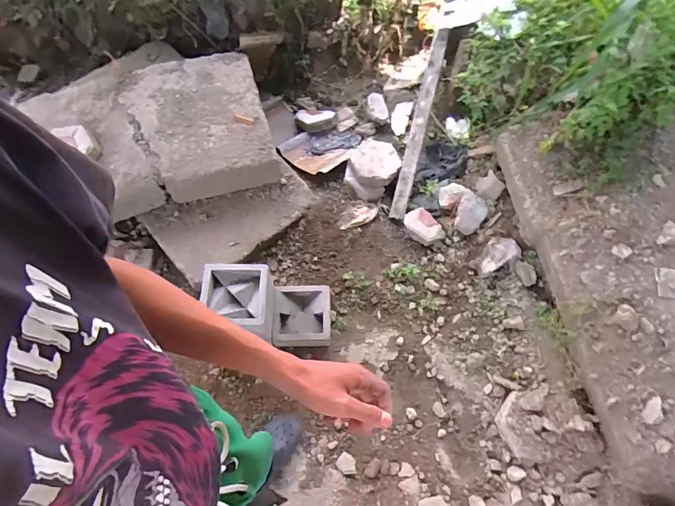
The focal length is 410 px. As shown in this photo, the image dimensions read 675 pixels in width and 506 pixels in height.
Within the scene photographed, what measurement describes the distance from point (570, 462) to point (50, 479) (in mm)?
1464

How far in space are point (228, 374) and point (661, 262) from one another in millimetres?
1412

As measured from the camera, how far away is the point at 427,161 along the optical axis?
174.8cm

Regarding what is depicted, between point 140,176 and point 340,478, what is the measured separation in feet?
4.025

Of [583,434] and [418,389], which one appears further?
[418,389]

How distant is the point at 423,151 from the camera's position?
1756 millimetres

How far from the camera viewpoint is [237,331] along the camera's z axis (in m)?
0.457

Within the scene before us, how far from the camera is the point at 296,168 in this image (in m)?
1.696

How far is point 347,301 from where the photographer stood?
61.03 inches

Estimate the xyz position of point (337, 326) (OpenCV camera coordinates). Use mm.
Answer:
(-1, 276, 1523)

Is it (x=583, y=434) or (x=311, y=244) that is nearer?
(x=583, y=434)

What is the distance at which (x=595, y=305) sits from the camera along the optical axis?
48.44 inches

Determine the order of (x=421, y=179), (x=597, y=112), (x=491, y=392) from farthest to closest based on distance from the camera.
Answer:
(x=421, y=179), (x=491, y=392), (x=597, y=112)

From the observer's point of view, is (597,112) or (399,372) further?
(399,372)

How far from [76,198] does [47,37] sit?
2.095 m

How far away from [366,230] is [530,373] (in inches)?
30.63

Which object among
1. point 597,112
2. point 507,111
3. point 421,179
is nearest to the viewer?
point 597,112

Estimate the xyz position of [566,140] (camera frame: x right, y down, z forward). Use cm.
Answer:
(73.4, -36.2, 131.0)

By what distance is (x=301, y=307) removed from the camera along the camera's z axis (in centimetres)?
145.8

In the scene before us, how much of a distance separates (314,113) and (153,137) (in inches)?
27.96

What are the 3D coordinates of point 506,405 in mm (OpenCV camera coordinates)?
(559, 502, 1346)

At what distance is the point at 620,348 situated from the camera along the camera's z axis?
117.9 centimetres

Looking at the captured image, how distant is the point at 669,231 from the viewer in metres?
1.230
